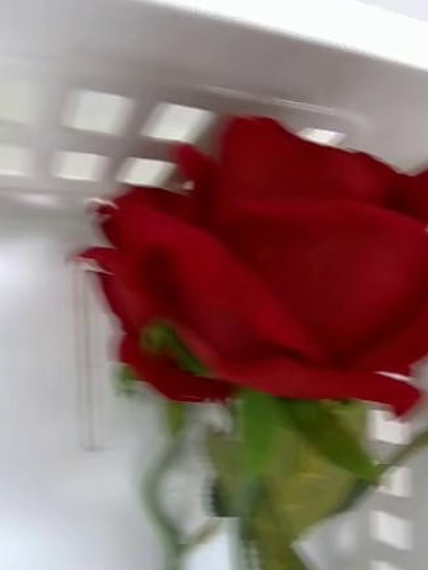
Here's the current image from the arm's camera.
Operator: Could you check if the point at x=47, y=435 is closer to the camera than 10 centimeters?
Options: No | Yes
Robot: No
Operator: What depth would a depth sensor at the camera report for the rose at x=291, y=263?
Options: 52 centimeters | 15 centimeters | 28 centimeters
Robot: 15 centimeters
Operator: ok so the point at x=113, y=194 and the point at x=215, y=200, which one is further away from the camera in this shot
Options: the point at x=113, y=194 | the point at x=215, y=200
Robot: the point at x=113, y=194
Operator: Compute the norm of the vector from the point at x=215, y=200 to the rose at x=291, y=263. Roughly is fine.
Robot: 3 centimeters
